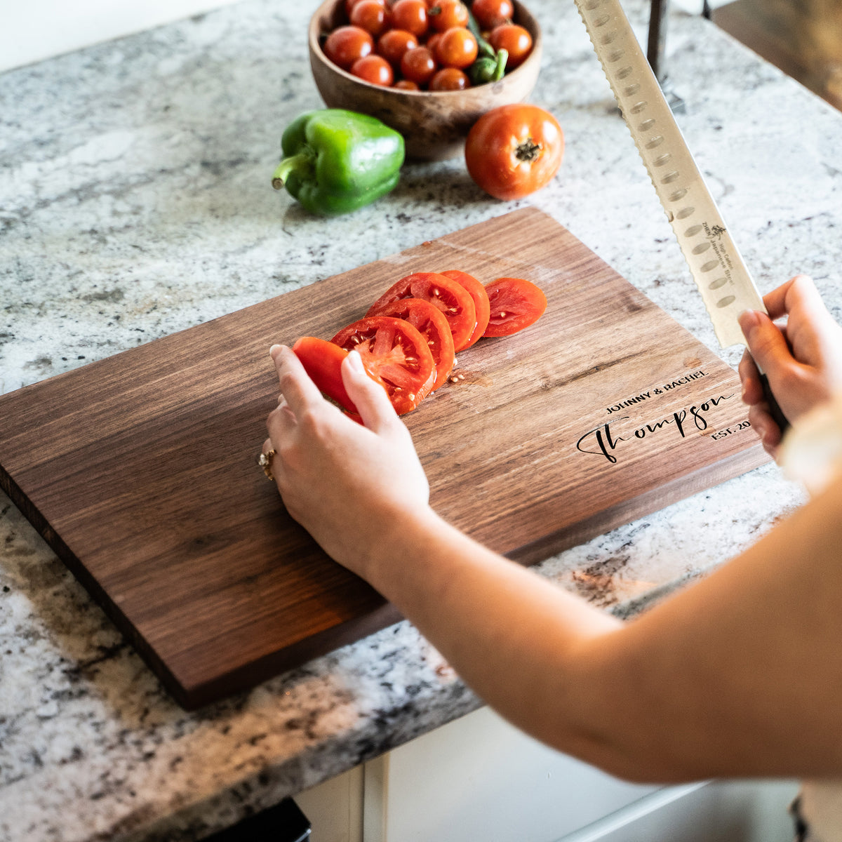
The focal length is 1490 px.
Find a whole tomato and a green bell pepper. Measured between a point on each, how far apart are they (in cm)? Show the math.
Whole tomato: pixel (513, 150), depth ≈ 120.9 cm
Green bell pepper: pixel (337, 161), depth ≈ 118.9 cm
Offset in the image plane ≈ 14.2 cm
Depth offset = 120.9 - 118.9 = 2.0 cm
Straight-line distance = sqrt(offset in the image plane^2 + depth offset^2) = sqrt(14.2^2 + 2.0^2) = 14.3 cm
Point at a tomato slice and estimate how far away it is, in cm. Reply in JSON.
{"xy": [438, 297], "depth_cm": 105.3}
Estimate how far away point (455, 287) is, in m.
1.047
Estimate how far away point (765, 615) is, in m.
0.668
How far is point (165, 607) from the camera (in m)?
0.889
